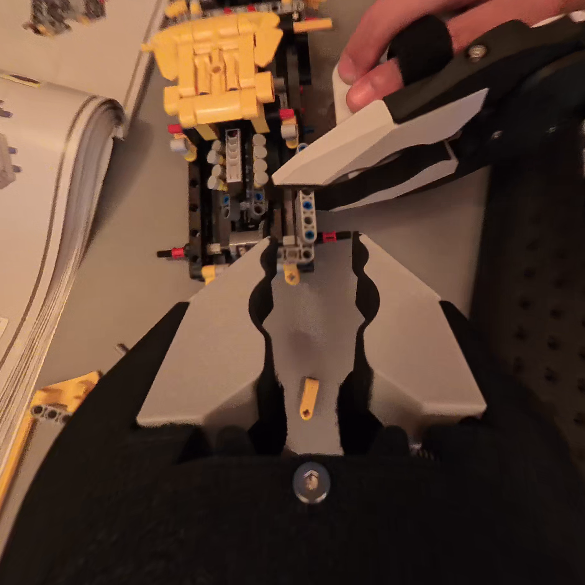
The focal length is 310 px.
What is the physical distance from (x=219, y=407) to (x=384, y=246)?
18.3 cm

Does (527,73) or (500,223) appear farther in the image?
(500,223)

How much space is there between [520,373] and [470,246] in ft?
0.308

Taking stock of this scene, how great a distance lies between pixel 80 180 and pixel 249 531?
0.218m

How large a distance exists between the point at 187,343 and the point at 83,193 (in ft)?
0.558

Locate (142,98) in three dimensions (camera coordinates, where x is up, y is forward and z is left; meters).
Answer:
(0.143, 0.224, 0.108)

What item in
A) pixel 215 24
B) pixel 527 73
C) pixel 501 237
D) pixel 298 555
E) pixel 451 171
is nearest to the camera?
pixel 298 555

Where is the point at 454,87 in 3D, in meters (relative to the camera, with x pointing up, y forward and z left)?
(0.080, 0.108, -0.063)

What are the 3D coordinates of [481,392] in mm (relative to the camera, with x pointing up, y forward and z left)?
(-22, 66, -42)

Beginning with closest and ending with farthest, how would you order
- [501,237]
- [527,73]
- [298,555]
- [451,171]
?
[298,555]
[527,73]
[451,171]
[501,237]

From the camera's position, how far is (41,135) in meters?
0.183

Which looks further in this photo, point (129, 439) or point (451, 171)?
point (451, 171)

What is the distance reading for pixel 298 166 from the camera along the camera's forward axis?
0.476ft

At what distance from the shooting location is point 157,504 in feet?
0.171

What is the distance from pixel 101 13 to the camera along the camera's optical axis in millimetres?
227

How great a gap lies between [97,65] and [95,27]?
3.3 cm

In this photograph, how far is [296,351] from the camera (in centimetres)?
20.9

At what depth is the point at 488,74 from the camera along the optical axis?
0.106m

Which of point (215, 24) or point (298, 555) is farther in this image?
point (215, 24)

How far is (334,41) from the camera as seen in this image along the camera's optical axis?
0.778ft

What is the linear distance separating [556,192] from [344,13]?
0.226m

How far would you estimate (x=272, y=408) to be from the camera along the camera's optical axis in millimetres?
204

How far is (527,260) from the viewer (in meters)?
0.203
